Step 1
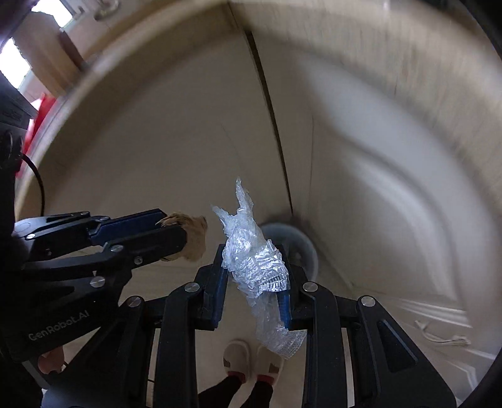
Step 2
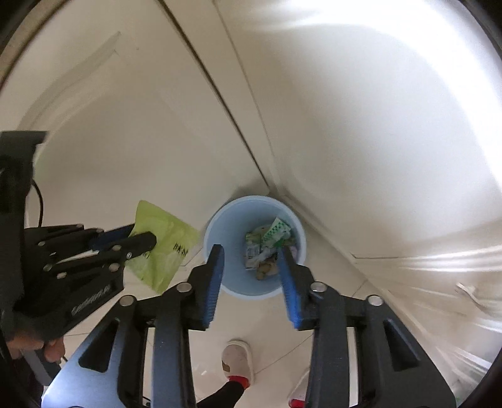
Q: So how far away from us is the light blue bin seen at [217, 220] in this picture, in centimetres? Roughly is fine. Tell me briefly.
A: About 49 cm from the camera.
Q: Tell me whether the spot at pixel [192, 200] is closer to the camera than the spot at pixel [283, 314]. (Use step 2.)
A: Yes.
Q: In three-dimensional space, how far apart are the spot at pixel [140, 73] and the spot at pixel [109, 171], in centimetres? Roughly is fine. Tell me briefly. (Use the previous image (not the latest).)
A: Around 10 cm.
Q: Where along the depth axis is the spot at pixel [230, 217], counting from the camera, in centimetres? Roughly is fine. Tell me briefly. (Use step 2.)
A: I'd estimate 52 cm.
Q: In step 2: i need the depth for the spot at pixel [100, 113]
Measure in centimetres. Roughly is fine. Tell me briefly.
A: It's roughly 15 cm from the lens.
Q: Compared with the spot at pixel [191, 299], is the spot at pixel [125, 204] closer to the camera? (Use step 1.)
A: No.
